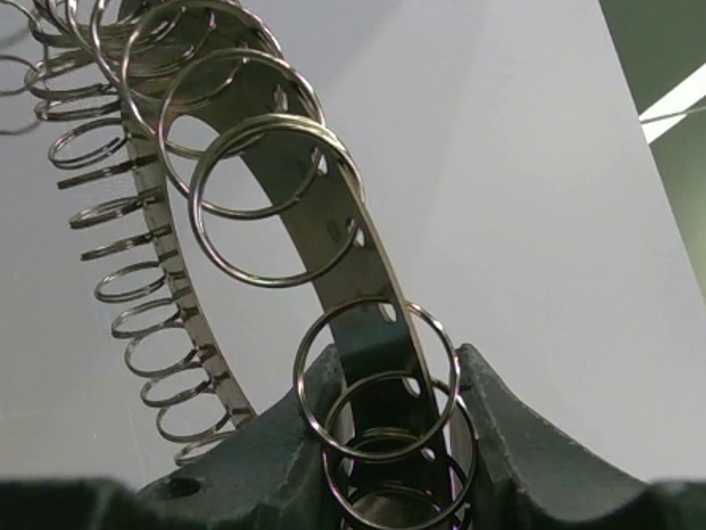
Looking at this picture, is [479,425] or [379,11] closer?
[479,425]

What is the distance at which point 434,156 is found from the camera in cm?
83.9

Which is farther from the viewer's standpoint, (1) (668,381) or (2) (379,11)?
(2) (379,11)

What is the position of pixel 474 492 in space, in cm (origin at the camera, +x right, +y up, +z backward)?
(1.7, -3.2, -9.5)

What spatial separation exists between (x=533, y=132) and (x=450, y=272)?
0.213 meters

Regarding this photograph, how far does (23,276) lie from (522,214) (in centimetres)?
57.6

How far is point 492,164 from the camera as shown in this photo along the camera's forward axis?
0.843 meters

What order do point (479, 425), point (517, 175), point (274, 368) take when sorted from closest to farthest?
1. point (479, 425)
2. point (274, 368)
3. point (517, 175)

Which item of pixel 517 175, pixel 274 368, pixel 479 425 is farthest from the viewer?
pixel 517 175

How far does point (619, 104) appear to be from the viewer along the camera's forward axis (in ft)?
2.860

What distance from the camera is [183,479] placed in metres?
0.077

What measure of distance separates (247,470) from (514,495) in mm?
31

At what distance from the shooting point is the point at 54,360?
2.514ft

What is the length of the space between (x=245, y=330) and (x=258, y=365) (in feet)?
0.138

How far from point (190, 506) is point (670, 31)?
2455mm

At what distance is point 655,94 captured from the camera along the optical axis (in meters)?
2.151

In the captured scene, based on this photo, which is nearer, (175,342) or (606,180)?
(175,342)

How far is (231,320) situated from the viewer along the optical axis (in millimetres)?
790

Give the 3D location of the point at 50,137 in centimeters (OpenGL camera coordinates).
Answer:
(-34.3, 14.5, -81.5)

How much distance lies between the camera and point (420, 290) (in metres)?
0.806

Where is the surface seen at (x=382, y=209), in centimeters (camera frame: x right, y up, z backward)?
(3.7, 6.6, -82.3)

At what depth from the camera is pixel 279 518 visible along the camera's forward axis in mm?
65

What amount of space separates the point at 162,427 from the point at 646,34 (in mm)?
2040
